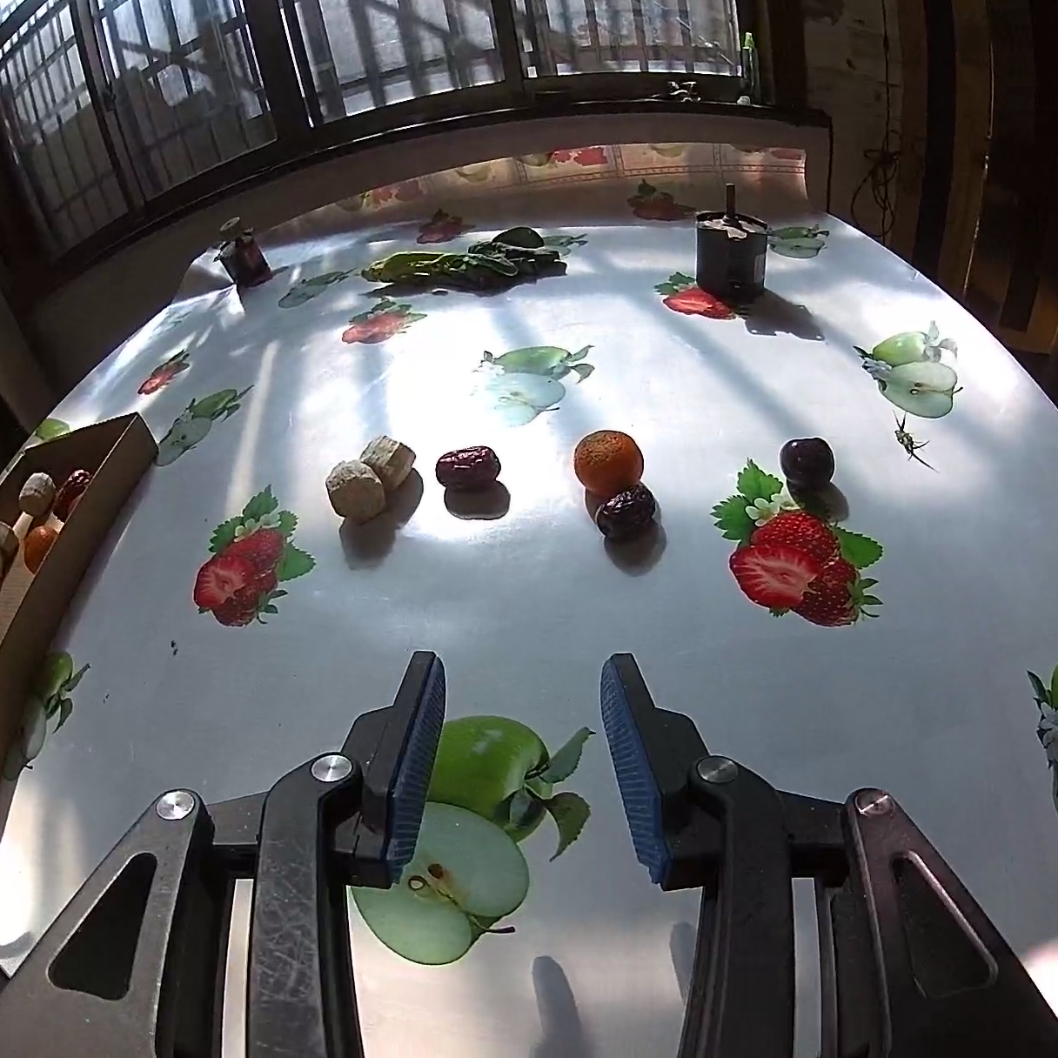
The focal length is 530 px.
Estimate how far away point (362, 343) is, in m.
0.403
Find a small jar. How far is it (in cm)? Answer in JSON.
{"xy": [243, 258], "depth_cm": 60.9}
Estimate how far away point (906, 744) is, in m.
0.144
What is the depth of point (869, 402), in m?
0.269
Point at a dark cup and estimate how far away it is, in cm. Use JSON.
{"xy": [732, 263], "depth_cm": 35.3}
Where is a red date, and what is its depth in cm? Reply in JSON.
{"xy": [469, 467], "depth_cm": 25.4}
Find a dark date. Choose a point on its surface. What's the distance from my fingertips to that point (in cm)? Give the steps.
Where the fingertips would meet: pixel (522, 674), depth: about 12.9 cm
Dark date: pixel (623, 512), depth: about 22.1 cm
Ahead = object depth - fingertip depth = 22.1 - 12.9 = 9.2 cm
Right of the fingertips: about 4.3 cm
Down from the fingertips: about -4.3 cm
Total distance = sqrt(ahead^2 + right^2 + down^2) = sqrt(9.2^2 + 4.3^2 + (-4.3)^2) = 11.0 cm
